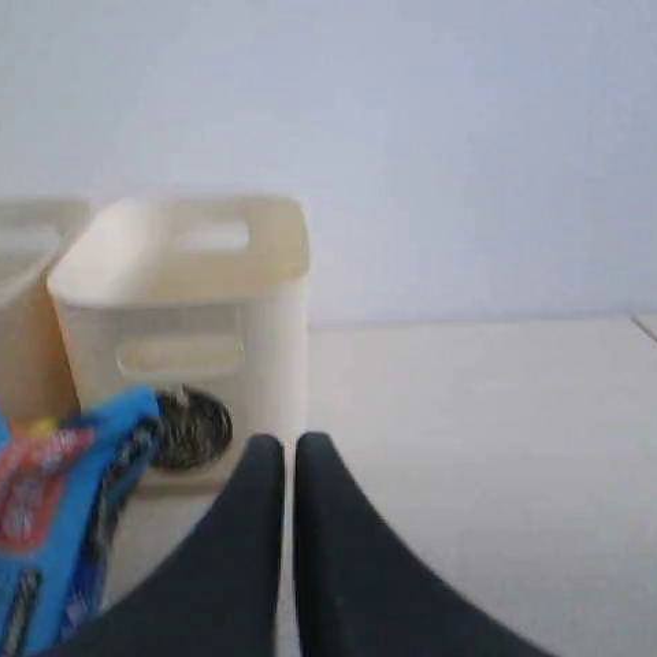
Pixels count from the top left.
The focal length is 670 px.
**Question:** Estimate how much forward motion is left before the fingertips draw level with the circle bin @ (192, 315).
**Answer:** Around 290 millimeters forward.

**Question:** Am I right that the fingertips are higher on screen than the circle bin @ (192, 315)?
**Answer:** No.

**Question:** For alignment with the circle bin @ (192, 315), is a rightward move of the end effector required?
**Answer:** no

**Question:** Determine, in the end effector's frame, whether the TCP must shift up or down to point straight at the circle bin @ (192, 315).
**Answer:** Shift down.

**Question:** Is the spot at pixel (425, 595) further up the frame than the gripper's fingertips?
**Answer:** No.

